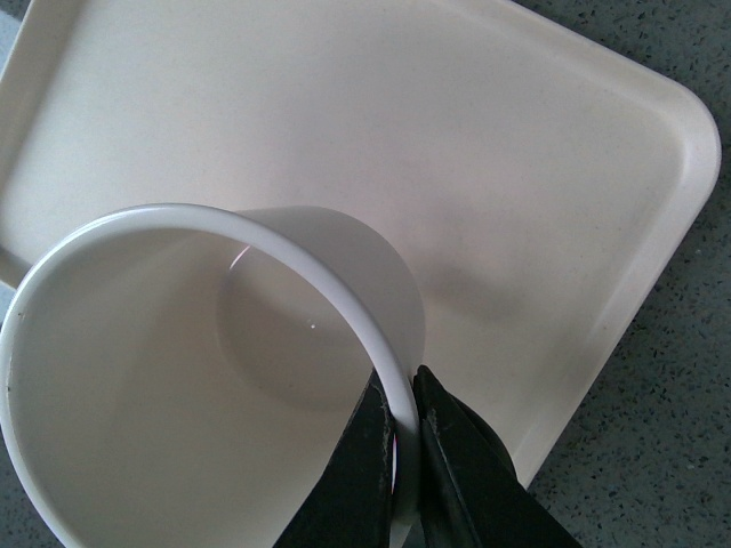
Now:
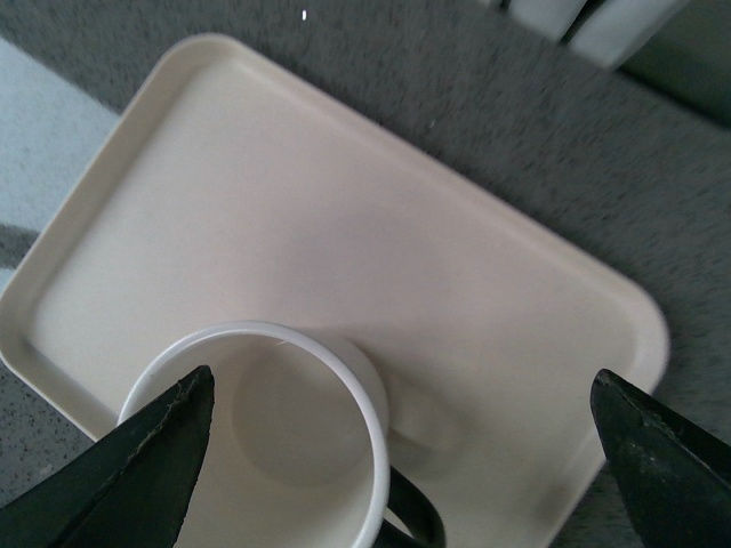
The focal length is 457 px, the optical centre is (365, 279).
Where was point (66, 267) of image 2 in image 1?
[22, 154]
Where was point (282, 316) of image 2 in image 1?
[276, 178]
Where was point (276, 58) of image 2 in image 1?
out of view
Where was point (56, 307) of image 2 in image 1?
[20, 201]
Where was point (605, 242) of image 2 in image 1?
[643, 45]
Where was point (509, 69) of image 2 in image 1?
out of view
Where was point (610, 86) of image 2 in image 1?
out of view
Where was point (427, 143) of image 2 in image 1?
out of view
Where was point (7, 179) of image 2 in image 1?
out of view
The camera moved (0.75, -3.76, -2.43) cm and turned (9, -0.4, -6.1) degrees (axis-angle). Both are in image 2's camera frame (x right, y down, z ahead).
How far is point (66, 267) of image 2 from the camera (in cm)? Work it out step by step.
In image 1: (22, 154)
Lens distortion: small
Corrected for the turn = (22, 154) rotated by (-9, 0.4, 6.1) degrees = (50, 195)
Shift in y = 195 - 267 = -72 px
Pixels from centre = 195 - 279 = -84 px
Depth = (focal length * move down - pixels from centre * move ahead) / shift = (457 * (-3.76) - (-84) * (-2.43)) / (-72) = (-1718.32 - 204.12) / (-72) = -1922.44 / (-72) = 26.7 cm
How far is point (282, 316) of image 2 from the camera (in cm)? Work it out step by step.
In image 1: (276, 178)
Lens distortion: small
Corrected for the turn = (276, 178) rotated by (-9, 0.4, 6.1) degrees = (289, 243)
Shift in y = 243 - 316 = -73 px
Pixels from centre = 243 - 279 = -36 px
Depth = (focal length * move down - pixels from centre * move ahead) / shift = (457 * (-3.76) - (-36) * (-2.43)) / (-73) = (-1718.32 - 87.48) / (-73) = -1805.8 / (-73) = 24.7 cm
